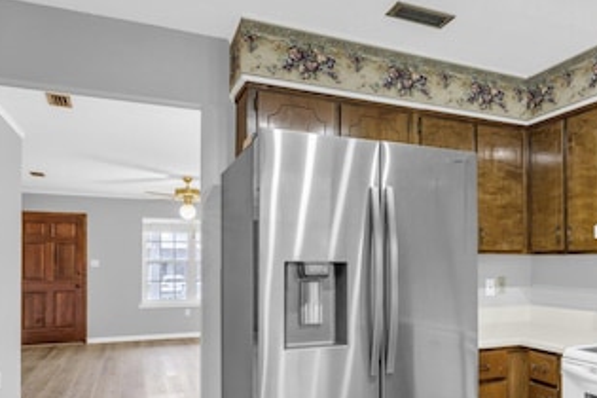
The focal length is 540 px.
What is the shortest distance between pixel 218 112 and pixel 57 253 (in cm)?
730

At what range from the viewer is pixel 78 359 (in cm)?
799

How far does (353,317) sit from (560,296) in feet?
6.18

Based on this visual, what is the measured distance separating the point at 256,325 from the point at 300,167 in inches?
24.0

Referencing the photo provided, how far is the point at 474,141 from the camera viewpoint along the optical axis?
3.23 metres

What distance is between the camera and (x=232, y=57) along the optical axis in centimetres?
314

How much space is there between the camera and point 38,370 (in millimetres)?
7234

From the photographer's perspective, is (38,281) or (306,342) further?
(38,281)

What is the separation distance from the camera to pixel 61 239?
31.2 ft

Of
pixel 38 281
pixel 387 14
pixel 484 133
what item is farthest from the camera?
pixel 38 281

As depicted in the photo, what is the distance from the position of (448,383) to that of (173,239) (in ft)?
27.4

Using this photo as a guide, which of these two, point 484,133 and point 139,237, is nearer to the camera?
point 484,133

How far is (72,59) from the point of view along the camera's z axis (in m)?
2.97

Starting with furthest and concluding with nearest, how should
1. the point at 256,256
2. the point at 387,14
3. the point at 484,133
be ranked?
the point at 484,133, the point at 387,14, the point at 256,256

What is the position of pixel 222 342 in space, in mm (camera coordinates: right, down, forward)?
(-362, 728, 2795)

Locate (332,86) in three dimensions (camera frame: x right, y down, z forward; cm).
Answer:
(20, -58, 297)

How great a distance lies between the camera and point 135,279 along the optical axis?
9695 millimetres

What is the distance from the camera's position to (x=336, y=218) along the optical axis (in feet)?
6.98

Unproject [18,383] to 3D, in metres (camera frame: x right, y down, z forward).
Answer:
(-2.40, 1.66, 5.22)

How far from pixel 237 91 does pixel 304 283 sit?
1251 millimetres

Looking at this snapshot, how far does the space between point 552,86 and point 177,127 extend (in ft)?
10.5

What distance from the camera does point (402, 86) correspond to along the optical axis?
312 centimetres

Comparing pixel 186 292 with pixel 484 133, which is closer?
pixel 484 133
